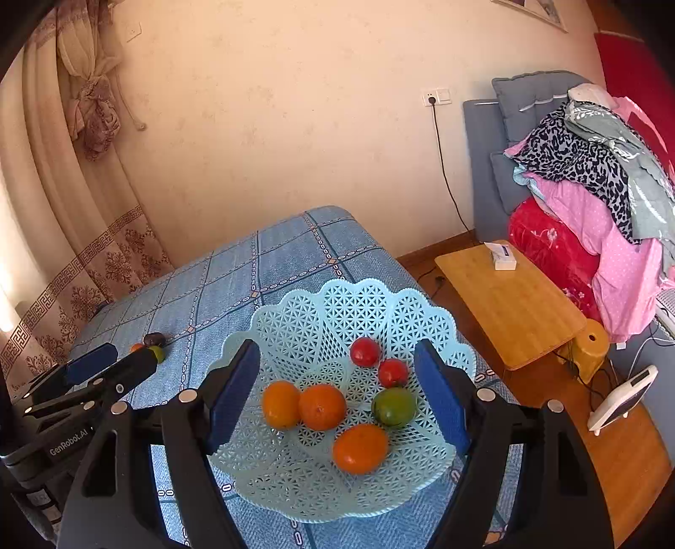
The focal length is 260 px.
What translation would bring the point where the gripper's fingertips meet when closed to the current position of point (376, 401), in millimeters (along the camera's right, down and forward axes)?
(30, 56, 47)

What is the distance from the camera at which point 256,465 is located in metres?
0.150

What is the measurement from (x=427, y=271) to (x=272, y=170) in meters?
0.967

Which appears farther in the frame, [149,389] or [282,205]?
[282,205]

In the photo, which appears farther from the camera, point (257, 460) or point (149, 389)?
point (149, 389)

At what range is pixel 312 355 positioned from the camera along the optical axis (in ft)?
0.842

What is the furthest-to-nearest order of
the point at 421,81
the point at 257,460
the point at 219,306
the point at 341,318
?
the point at 421,81 > the point at 219,306 > the point at 341,318 > the point at 257,460

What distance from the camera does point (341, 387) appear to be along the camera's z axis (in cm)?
22.2

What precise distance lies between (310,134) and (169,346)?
1.024 m

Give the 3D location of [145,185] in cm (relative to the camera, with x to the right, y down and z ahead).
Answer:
(-90.3, -43.7, 94.0)

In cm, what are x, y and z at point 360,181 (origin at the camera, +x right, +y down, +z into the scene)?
(12.7, -46.2, 119.6)

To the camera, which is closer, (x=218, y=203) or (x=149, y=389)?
(x=149, y=389)

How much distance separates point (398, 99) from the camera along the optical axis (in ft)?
3.288

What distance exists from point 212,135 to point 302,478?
120.9 cm

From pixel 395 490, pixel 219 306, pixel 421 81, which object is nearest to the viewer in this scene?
pixel 395 490

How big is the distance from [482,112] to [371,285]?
1.367 meters

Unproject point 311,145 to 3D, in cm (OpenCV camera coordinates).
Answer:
(-10.2, -59.1, 105.8)

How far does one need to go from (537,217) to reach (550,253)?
193mm

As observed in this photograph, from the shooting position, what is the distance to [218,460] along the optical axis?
136 mm

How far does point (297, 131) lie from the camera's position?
1.010 m

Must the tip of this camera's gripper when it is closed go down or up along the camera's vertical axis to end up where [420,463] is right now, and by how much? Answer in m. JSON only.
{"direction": "down", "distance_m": 0.083}

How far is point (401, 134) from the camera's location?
3.605 feet

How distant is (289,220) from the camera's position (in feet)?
1.935

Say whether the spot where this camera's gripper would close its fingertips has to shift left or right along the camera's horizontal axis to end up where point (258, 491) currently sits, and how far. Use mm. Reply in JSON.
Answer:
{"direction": "left", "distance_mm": 50}

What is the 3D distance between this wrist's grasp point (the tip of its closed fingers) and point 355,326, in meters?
0.131

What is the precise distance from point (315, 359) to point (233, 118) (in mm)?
1097

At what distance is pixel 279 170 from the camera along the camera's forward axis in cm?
108.6
